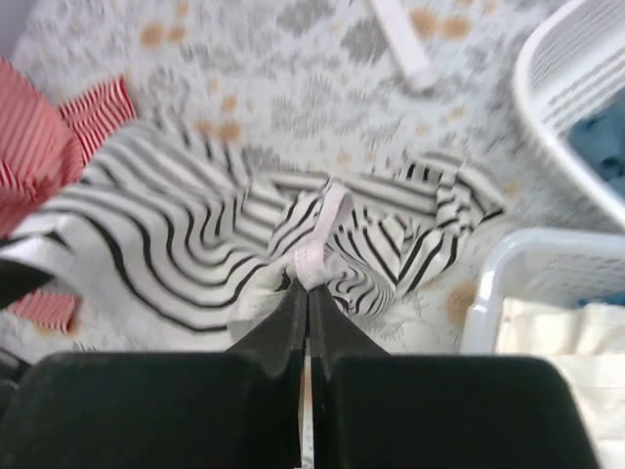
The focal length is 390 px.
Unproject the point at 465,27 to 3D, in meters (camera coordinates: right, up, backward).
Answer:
(0.167, 0.231, -0.416)

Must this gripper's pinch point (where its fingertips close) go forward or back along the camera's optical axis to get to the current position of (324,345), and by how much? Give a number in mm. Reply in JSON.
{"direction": "back", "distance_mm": 67}

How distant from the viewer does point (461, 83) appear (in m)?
0.41

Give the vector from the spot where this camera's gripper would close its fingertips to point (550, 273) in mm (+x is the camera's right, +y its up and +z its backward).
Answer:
(184, -7, -144)

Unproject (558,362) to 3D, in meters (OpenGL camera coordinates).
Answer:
(0.187, -0.094, -0.289)

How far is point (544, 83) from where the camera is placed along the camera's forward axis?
1.213ft

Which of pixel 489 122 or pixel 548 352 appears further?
pixel 489 122

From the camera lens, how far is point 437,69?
0.41 metres

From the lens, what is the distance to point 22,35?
598 mm

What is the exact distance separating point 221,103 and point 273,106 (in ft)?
0.23

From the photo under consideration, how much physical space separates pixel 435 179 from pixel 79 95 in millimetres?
487

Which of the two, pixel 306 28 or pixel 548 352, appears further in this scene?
pixel 306 28

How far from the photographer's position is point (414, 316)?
37.4 cm

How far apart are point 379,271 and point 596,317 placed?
0.17 m

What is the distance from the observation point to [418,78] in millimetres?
396

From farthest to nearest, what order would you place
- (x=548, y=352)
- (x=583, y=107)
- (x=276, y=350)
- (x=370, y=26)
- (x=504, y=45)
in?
1. (x=370, y=26)
2. (x=504, y=45)
3. (x=583, y=107)
4. (x=548, y=352)
5. (x=276, y=350)

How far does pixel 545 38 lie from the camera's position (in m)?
0.31

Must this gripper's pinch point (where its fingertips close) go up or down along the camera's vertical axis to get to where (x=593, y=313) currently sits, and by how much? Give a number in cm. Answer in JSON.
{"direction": "down", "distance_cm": 3.6}

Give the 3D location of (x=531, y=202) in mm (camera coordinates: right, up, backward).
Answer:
(210, 35, -366)

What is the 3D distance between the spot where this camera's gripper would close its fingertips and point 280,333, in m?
0.06

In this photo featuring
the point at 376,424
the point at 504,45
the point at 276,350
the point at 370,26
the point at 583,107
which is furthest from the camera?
the point at 370,26

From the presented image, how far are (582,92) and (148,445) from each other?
0.47 meters

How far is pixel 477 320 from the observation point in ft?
0.87

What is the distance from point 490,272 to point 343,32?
0.34 m

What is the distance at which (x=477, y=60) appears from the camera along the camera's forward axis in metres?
0.41

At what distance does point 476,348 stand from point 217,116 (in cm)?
38.8

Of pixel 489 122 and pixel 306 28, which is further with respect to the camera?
pixel 306 28
